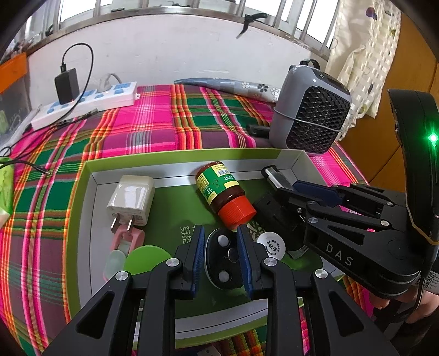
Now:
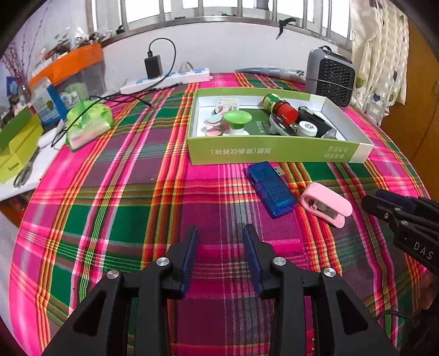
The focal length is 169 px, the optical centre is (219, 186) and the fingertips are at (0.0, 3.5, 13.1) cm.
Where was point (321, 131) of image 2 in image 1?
[291, 248]
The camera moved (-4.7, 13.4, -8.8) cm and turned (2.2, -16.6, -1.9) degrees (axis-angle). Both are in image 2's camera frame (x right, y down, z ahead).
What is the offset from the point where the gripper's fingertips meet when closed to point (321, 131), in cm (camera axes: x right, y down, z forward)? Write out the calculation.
Same point in image 1: (291, 248)
Lens distortion: too large to triangulate
Depth ~ 19.2 cm
Right of the camera ~ 14.0 cm
Down from the camera ~ -7.5 cm
From the fingertips = (right, down, depth) - fingertips = (14.0, -7.5, 19.2) - (0.0, 3.5, 13.1) = (14.0, -11.0, 6.1) cm
Would the fingertips close on that exact spot? no
